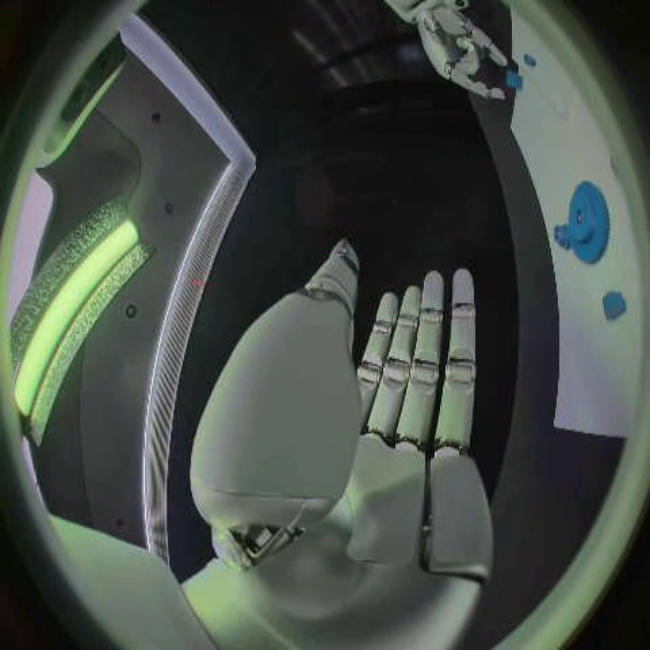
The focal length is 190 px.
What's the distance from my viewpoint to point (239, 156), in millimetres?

Around 1403 mm.

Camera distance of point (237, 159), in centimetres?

About 140.0 cm from the camera.

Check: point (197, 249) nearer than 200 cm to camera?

yep

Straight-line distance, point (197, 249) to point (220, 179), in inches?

23.1 in or so.

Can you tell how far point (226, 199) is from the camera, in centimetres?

The depth is 143.9 cm.

